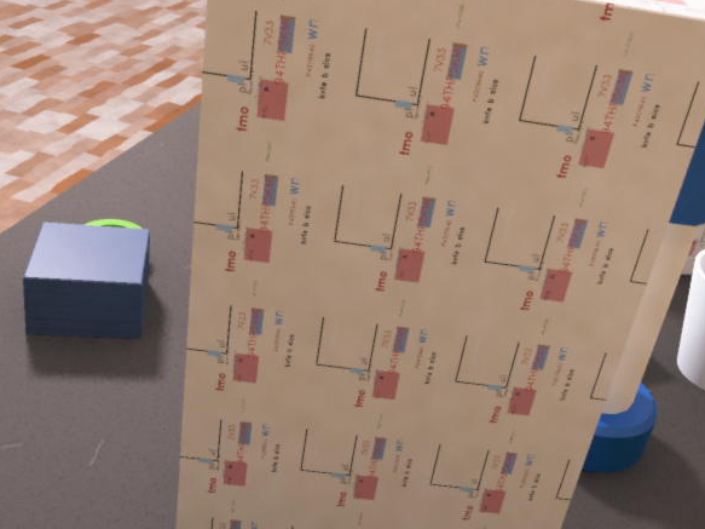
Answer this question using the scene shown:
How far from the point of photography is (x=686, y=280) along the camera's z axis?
769mm

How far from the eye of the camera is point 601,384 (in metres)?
0.400

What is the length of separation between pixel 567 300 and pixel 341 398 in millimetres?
108

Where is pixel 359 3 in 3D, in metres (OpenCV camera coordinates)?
(0.003, -0.091, 0.320)

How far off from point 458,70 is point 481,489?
0.675 ft

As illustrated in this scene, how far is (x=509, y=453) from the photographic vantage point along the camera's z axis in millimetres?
421

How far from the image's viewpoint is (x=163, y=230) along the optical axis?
71.8 centimetres

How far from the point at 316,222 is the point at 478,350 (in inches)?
3.61

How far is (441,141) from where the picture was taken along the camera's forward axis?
34.4 centimetres

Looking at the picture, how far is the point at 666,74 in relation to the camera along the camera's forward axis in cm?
32.9

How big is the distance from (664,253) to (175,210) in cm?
41.2

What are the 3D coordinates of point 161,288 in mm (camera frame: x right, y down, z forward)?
(-133, 17, 648)

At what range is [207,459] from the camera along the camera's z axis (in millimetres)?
427

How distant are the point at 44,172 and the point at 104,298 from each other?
71.03 inches

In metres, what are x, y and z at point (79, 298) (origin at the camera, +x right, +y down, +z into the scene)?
(-0.168, 0.021, 0.572)

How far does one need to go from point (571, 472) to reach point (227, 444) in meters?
0.161

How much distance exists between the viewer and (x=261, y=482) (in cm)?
43.3

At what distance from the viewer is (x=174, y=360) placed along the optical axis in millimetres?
580
